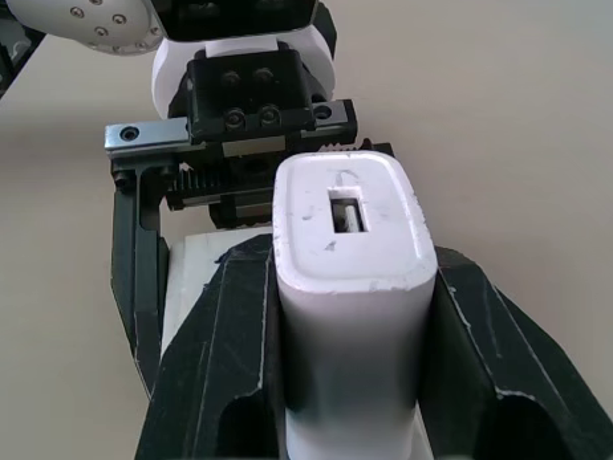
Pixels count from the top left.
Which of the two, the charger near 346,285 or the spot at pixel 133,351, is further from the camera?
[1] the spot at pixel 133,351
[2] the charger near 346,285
1
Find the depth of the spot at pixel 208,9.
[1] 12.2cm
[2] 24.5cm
1
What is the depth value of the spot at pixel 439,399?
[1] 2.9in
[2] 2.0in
1
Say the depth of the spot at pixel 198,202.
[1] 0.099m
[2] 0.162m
2
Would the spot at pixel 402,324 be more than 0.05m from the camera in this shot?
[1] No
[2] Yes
2
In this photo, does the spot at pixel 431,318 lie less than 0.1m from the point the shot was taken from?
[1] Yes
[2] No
1
